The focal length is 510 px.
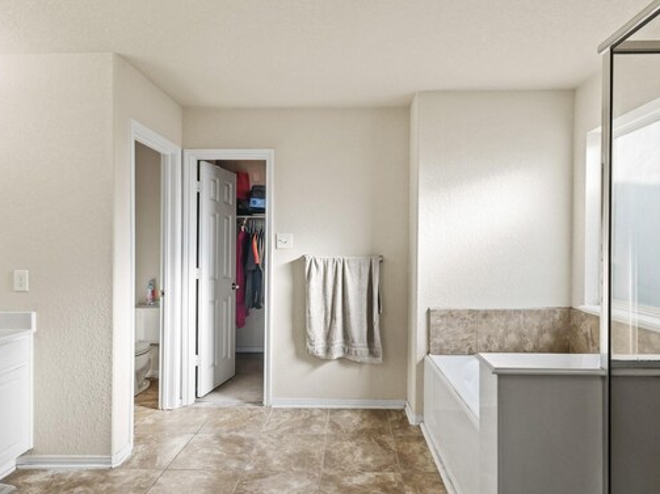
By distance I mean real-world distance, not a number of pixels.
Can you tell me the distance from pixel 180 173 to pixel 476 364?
2638 mm

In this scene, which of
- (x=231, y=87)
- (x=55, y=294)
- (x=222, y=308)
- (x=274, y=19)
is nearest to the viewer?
(x=274, y=19)

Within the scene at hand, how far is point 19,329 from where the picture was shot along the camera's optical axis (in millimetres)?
2914

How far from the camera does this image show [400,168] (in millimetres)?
4021

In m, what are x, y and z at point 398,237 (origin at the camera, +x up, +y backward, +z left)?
(0.07, -4.02, -0.55)

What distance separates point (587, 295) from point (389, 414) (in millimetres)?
1682

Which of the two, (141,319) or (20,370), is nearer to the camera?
(20,370)

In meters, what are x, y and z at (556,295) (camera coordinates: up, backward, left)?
(-0.35, -3.59, -1.63)

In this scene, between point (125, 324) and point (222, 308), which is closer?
point (125, 324)

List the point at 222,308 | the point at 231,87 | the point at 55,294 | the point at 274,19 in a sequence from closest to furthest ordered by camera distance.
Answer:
the point at 274,19 → the point at 55,294 → the point at 231,87 → the point at 222,308

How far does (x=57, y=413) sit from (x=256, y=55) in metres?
2.38

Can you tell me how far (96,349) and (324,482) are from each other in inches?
59.1

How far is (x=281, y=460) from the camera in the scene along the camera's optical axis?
10.0 ft

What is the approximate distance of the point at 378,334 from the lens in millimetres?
3936

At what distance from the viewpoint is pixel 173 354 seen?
3.92 m

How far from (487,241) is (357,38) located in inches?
67.0

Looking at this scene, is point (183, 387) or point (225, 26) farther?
point (183, 387)

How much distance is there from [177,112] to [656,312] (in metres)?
3.55

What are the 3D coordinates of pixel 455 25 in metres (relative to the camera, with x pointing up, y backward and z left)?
(1.11, -2.54, -0.63)

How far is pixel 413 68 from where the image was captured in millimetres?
3144

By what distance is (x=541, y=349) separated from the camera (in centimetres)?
356

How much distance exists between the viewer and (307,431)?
11.5 ft

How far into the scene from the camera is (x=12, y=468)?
2902 mm
